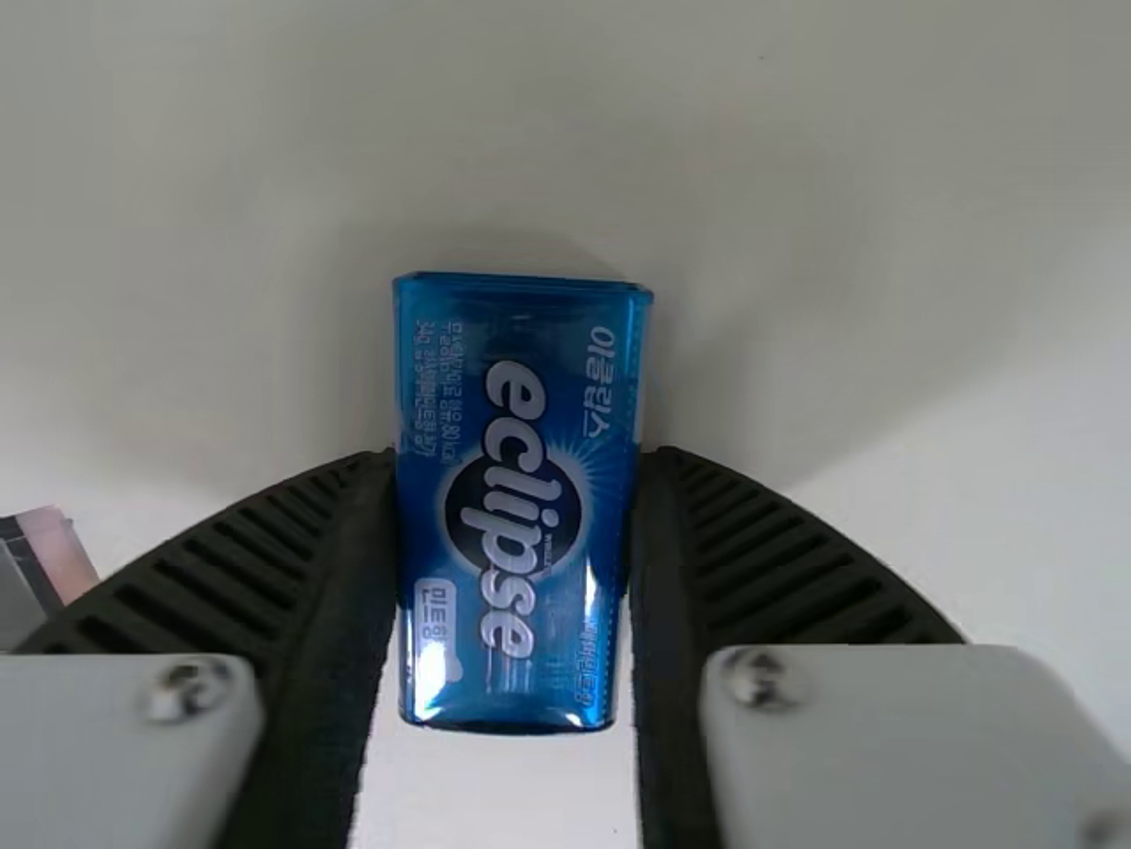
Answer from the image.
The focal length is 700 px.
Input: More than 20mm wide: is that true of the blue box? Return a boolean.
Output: True
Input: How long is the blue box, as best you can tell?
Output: 72mm.
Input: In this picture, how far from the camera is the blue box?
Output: 100mm.
